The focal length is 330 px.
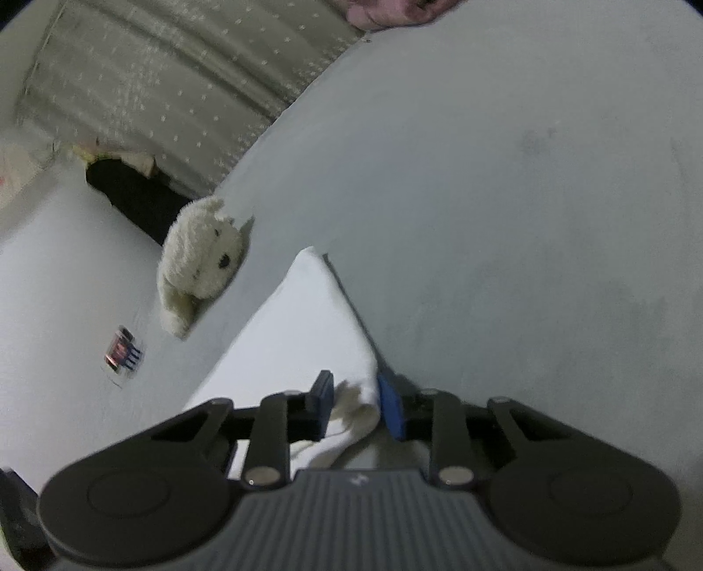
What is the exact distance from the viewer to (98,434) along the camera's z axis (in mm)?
1180

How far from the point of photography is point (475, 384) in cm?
12.5

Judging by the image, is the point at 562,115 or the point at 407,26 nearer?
the point at 562,115

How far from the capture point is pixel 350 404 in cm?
14.3

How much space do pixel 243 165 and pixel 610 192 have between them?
1.155 metres

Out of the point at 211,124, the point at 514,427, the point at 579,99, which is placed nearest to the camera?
the point at 514,427

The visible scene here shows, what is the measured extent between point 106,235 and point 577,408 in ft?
8.854

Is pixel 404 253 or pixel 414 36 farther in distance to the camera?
pixel 414 36

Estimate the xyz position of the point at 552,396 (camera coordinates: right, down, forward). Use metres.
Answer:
(0.070, 0.034, 0.100)

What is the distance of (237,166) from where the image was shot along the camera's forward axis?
1.163 metres

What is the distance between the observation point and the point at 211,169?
2.206 metres

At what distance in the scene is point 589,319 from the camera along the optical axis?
10.1cm

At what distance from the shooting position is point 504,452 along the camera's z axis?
66mm

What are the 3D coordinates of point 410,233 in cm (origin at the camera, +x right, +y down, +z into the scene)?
(3.3, -4.4, 20.3)

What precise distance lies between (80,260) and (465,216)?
7.929ft

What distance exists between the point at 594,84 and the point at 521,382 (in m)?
0.202

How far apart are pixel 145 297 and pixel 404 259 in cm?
228.3

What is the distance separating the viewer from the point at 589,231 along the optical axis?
114mm

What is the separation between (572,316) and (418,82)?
34.6cm

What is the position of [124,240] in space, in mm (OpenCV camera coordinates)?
(-1787, -472, 1993)

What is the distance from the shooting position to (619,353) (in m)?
0.087

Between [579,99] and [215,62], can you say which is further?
[215,62]

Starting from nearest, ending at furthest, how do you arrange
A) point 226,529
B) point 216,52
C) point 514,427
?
1. point 226,529
2. point 514,427
3. point 216,52
